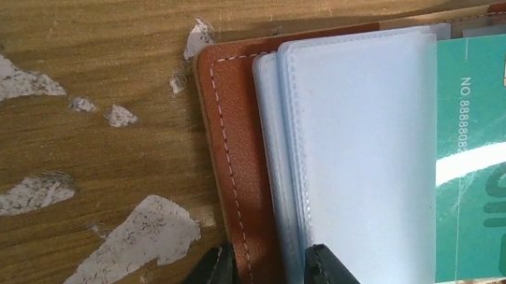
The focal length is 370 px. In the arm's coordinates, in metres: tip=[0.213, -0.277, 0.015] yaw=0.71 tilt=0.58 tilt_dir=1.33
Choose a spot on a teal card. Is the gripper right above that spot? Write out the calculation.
Teal card: at (502, 82)
Going straight down, the gripper lands at: (268, 269)
Gap right in the image ≈ 0.068 m
Gap up in the image ≈ 0.048 m
Image right, in the arm's axes = (cos(yaw), sin(yaw)) = (cos(0.71), sin(0.71)) = (0.758, 0.652)
Image up, in the arm's axes = (-sin(yaw), cos(yaw)) = (-0.652, 0.758)
Move = gap right × image right + gap up × image up = 0.068 × (0.758, 0.652) + 0.048 × (-0.652, 0.758) = (0.020, 0.081) m
Goal = tip + move = (0.213, -0.277) + (0.020, 0.081) = (0.233, -0.196) m
Length of the move = √(0.020² + 0.081²) = 0.083 m
Lined up (within 0.02 m)? 0.083 ≥ 0.02, so no
